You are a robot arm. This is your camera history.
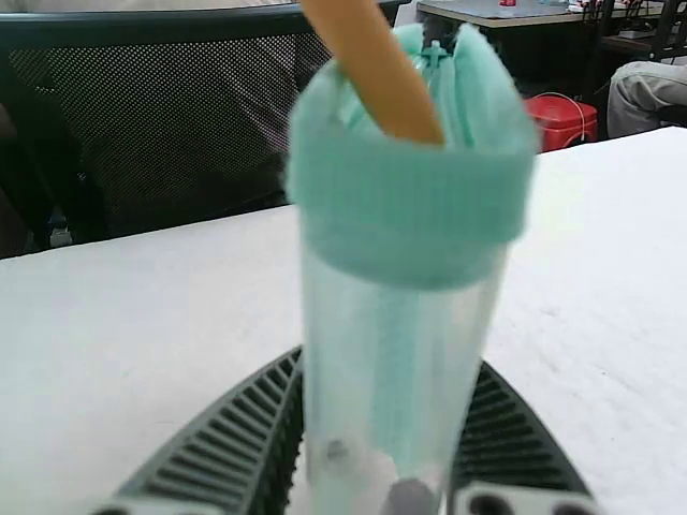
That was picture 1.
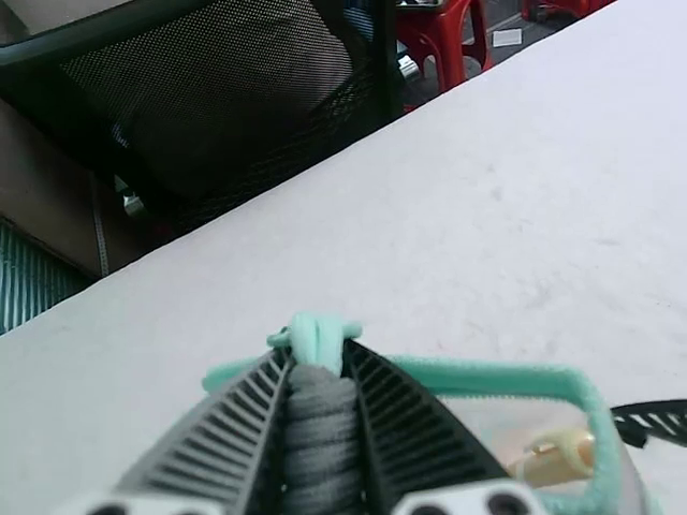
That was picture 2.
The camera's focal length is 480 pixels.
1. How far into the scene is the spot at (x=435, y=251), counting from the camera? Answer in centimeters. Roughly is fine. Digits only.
41
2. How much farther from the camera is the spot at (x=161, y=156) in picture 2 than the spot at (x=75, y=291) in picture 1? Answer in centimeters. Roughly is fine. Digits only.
23
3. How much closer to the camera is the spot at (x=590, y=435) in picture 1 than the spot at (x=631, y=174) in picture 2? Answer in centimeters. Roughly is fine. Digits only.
14
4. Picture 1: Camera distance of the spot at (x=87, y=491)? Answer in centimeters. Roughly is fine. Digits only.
25
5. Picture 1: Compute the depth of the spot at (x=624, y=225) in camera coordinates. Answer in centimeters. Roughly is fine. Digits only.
45
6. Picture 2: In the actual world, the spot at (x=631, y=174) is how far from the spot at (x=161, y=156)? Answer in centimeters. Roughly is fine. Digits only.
52
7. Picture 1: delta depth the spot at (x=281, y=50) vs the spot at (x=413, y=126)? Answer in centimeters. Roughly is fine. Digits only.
47
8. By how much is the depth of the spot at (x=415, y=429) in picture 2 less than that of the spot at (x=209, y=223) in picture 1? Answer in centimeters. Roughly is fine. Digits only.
39
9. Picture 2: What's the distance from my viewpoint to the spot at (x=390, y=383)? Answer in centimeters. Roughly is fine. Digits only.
11
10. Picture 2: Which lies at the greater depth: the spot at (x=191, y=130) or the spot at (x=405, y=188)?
spot at (x=191, y=130)
